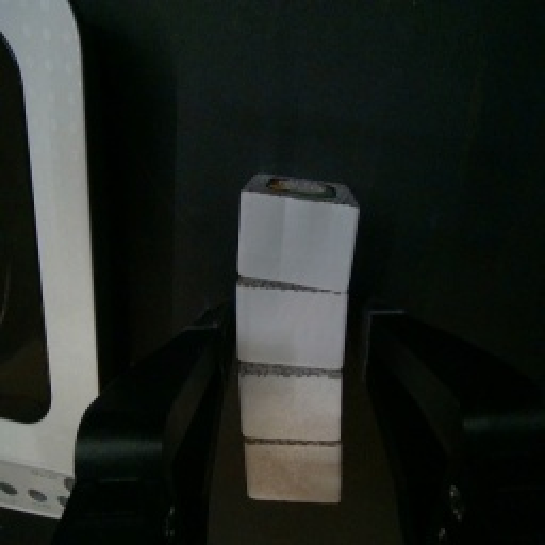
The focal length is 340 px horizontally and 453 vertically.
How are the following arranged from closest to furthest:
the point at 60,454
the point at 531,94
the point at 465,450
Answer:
the point at 465,450
the point at 531,94
the point at 60,454

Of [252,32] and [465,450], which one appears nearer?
[465,450]

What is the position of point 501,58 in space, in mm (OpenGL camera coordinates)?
(81, 57, -116)

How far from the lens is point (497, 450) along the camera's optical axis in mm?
70

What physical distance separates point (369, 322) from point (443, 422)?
0.141ft

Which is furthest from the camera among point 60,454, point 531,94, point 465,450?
point 60,454

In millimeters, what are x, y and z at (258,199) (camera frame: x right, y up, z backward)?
(-4, 18, -106)

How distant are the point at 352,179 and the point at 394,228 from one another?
0.91 inches

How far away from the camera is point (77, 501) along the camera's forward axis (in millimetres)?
68

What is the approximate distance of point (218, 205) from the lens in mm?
142

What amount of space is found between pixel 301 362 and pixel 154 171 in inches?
3.38

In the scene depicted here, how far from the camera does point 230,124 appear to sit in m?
0.13

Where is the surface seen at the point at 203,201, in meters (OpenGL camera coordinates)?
(-0.029, 0.023, -0.143)

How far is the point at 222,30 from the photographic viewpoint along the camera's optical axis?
125mm

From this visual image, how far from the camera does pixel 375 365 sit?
0.12 metres

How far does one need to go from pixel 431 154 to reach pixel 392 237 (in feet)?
0.09

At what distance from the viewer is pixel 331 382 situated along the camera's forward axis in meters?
0.12

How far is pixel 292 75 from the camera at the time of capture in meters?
0.13

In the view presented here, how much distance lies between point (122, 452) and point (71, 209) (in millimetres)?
79

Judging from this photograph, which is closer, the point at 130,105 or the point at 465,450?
the point at 465,450

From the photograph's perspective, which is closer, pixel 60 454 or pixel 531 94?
pixel 531 94

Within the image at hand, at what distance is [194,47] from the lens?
0.420ft
